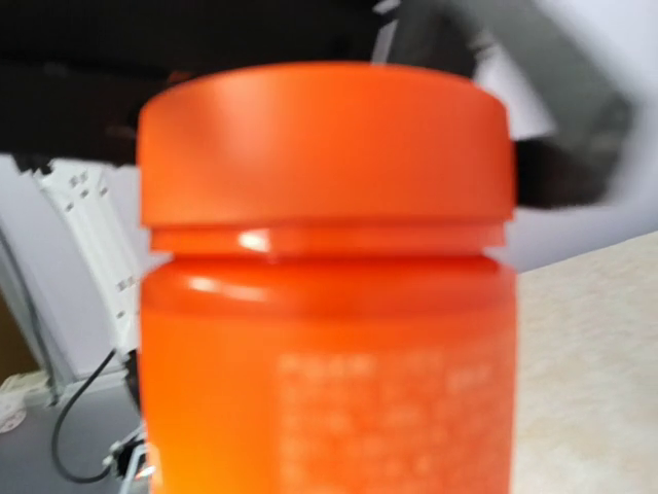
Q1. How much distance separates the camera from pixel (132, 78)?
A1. It's roughly 4.1 inches from the lens.

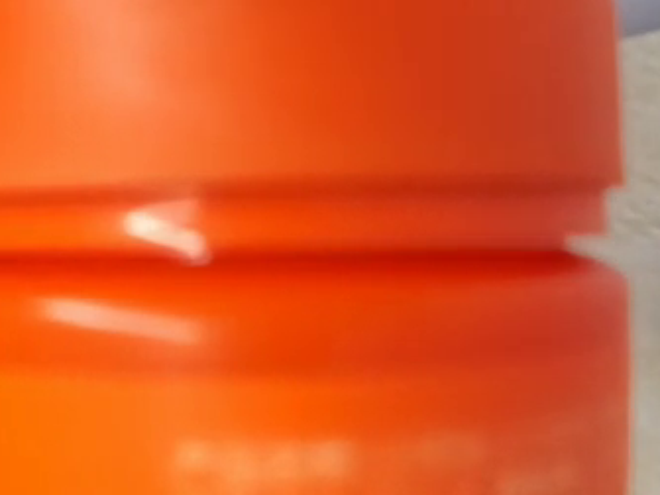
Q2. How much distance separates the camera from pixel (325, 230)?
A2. It's roughly 2.0 inches from the lens.

